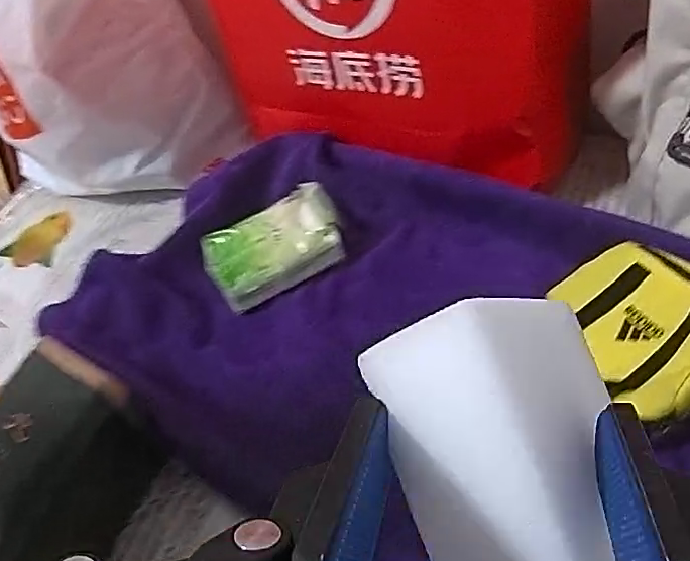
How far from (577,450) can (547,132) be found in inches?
10.51

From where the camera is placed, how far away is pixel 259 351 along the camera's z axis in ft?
1.120

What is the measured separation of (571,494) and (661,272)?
0.201m

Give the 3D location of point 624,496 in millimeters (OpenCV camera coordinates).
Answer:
(41, 34, 84)

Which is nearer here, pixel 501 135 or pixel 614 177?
pixel 501 135

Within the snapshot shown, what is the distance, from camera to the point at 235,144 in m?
0.480

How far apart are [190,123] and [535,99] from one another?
259 millimetres

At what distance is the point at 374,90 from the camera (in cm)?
36.1

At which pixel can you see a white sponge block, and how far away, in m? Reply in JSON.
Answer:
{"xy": [513, 482], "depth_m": 0.105}

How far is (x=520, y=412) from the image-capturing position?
0.111 meters

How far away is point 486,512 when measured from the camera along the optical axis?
106mm

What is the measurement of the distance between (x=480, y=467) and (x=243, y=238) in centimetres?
28.0

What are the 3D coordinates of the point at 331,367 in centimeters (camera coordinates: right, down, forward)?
(-0.8, 4.5, 32.2)

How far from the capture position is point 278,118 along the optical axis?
43.4cm

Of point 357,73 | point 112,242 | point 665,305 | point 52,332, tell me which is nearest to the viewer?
point 665,305

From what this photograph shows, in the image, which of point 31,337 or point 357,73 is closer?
point 357,73

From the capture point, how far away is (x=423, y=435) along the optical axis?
0.116 metres

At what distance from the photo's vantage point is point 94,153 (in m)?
0.438
